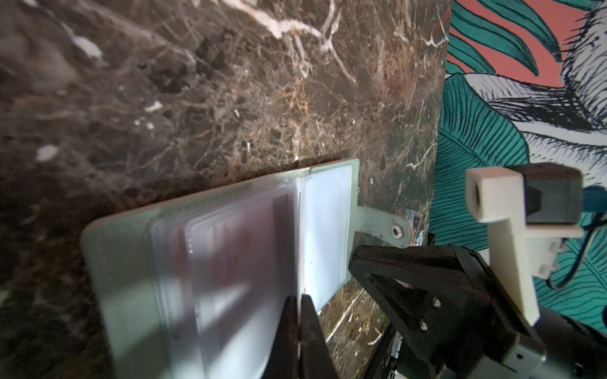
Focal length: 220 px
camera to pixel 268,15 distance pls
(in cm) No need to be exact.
10

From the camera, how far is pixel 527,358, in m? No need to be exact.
0.12

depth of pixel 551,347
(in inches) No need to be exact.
6

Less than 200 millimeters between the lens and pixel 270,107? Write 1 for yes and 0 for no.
1

